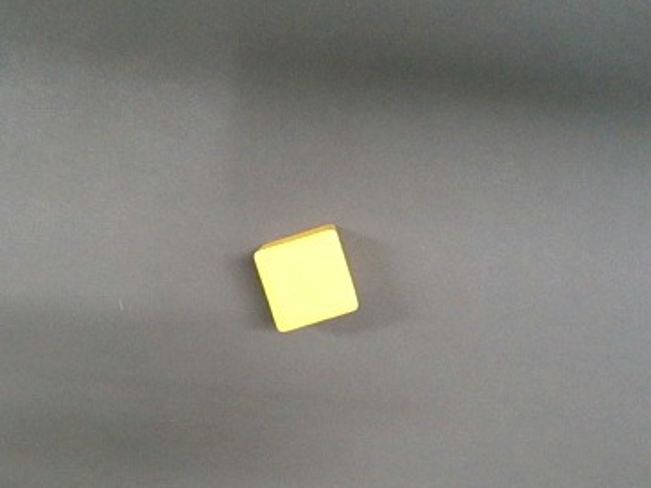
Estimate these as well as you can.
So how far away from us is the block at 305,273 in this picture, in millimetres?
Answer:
Roughly 403 millimetres.
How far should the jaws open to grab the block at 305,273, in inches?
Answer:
I'd put it at 1.9 inches.
